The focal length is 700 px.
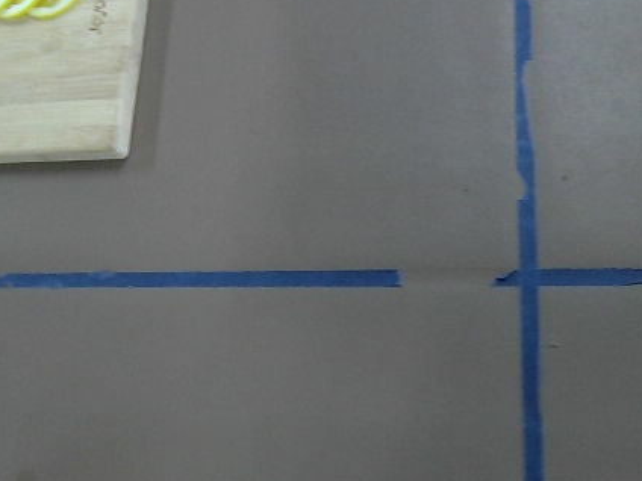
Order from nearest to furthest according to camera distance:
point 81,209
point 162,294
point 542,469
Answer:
1. point 542,469
2. point 162,294
3. point 81,209

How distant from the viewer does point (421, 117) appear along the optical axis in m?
0.43

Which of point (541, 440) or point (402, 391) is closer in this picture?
point (541, 440)

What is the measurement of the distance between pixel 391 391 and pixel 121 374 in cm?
16.8

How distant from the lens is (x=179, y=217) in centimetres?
45.2

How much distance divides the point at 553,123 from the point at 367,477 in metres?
0.23

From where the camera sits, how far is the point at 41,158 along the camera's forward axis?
0.48 meters

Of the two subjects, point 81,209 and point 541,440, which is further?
point 81,209

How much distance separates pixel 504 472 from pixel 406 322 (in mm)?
95

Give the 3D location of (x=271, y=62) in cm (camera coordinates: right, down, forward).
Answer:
(-3.2, -11.7, 46.4)

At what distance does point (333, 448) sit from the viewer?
1.281 feet

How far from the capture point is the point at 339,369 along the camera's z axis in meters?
0.40

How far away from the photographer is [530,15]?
426mm

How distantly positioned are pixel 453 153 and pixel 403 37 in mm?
86

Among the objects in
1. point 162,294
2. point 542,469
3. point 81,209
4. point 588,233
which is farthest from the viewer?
point 81,209

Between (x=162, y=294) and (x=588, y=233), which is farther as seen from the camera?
(x=162, y=294)

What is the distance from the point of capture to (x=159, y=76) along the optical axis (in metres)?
0.48

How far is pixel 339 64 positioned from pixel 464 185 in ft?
0.38

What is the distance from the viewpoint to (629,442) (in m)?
0.35

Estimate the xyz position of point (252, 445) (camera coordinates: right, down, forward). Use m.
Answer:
(-0.040, 0.118, 0.403)

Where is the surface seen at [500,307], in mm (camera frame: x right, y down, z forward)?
(100, 38, 387)

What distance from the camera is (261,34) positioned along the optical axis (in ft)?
1.55

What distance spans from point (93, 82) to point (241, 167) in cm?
12.0
